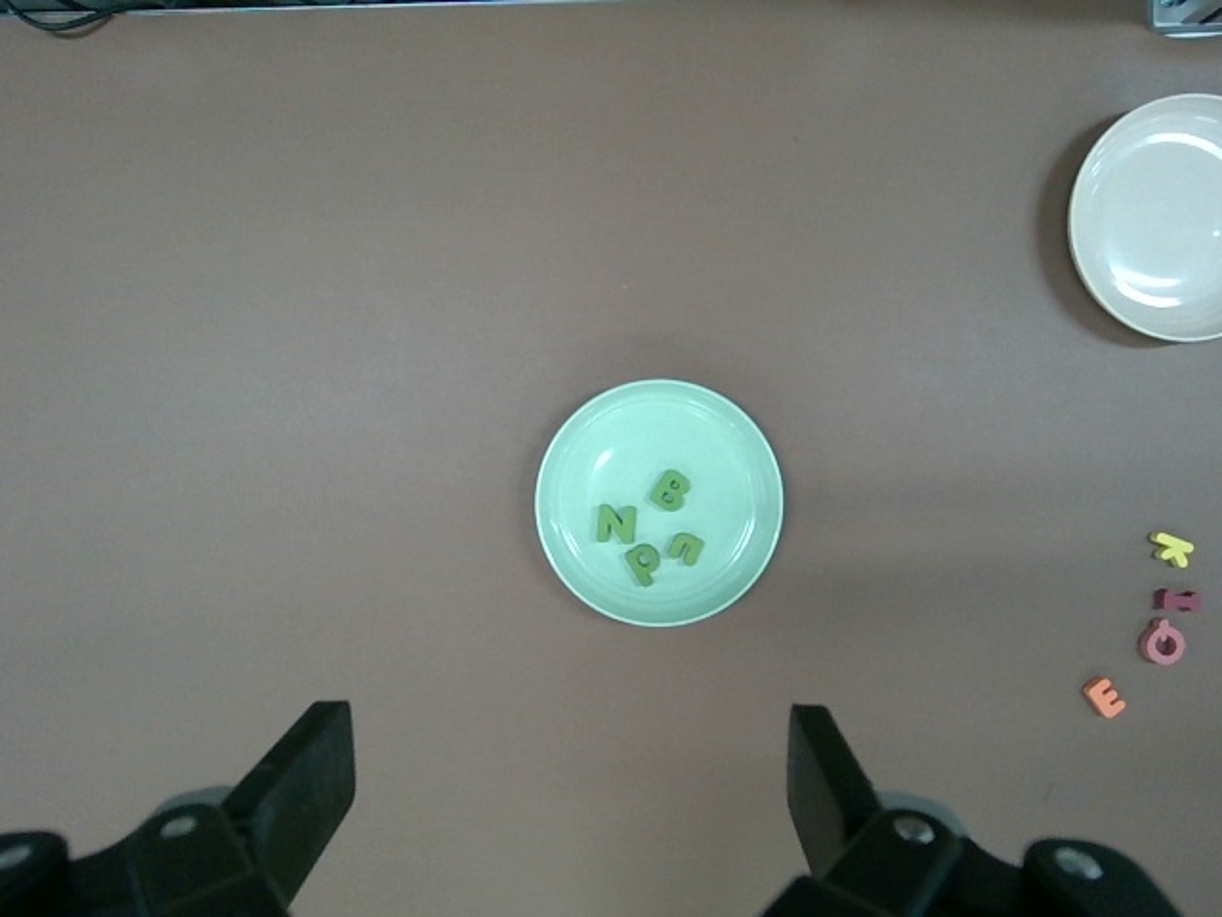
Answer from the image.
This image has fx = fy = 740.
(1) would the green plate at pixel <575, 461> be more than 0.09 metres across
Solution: yes
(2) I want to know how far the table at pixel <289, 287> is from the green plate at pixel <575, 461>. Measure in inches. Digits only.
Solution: 10.9
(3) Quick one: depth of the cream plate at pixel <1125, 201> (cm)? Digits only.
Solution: 61.5
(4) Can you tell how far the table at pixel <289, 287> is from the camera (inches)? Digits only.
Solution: 24.0
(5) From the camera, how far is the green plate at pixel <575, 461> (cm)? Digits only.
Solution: 61.1
